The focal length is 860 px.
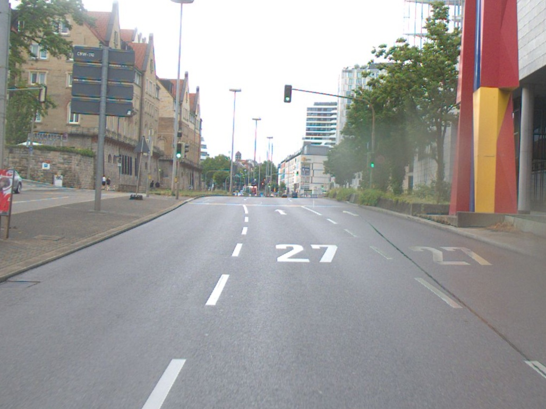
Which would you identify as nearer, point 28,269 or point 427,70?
point 28,269

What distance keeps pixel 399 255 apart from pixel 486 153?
11194 mm

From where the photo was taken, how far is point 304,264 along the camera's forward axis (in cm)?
1498

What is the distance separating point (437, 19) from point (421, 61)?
3.69 m

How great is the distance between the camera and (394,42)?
140ft

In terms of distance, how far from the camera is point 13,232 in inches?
693

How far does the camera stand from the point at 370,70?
4482 centimetres

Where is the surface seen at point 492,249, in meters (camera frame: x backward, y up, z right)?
(-19.06, -0.96, 4.93)

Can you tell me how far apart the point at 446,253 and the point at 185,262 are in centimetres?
573

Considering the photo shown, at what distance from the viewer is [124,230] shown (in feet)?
71.9

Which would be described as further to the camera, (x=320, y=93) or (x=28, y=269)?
(x=320, y=93)

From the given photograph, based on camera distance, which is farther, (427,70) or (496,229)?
(427,70)

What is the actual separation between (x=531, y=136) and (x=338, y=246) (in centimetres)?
2984

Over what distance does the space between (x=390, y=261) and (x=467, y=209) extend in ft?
52.1

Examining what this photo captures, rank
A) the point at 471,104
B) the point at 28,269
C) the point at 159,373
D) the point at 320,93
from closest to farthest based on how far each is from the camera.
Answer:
the point at 159,373 → the point at 28,269 → the point at 471,104 → the point at 320,93

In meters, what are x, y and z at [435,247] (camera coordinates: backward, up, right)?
(-18.98, -0.92, 3.62)

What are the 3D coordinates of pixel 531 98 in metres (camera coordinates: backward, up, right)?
(-45.51, 5.45, 14.02)

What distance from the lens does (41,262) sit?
1414 centimetres

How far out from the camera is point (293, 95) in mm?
49090

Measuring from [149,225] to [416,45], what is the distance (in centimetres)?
2278

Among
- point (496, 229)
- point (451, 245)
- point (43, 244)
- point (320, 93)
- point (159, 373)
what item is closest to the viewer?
point (159, 373)

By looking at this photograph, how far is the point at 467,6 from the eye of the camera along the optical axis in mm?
30703

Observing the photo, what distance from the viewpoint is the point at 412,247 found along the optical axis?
19.0 metres
